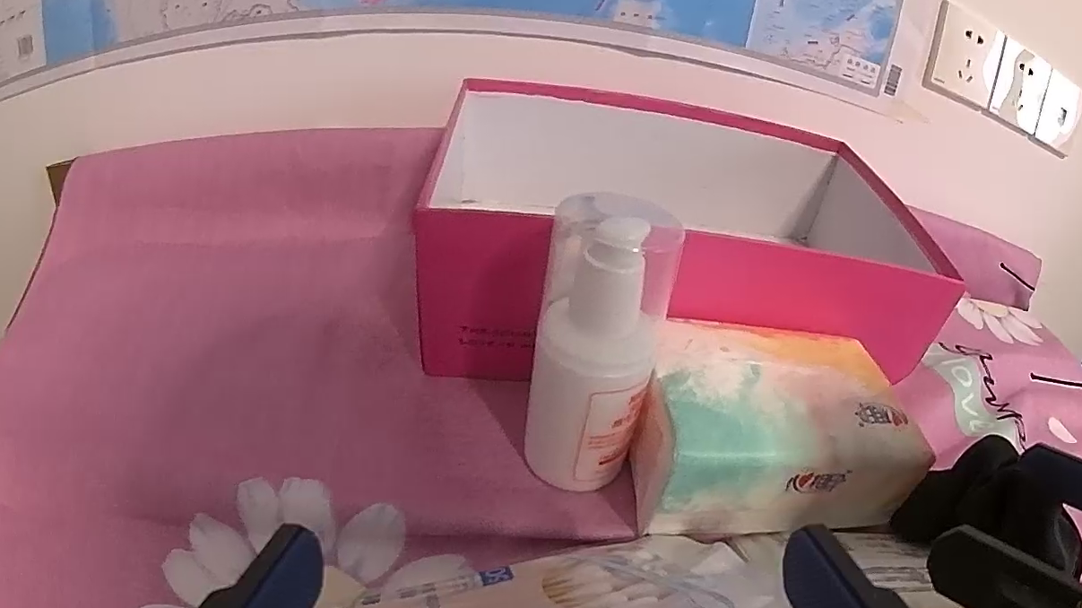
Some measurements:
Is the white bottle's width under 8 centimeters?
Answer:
yes
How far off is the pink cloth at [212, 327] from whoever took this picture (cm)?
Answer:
27.7 centimeters
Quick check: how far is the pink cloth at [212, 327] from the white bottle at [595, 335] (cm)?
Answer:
23.2 centimeters
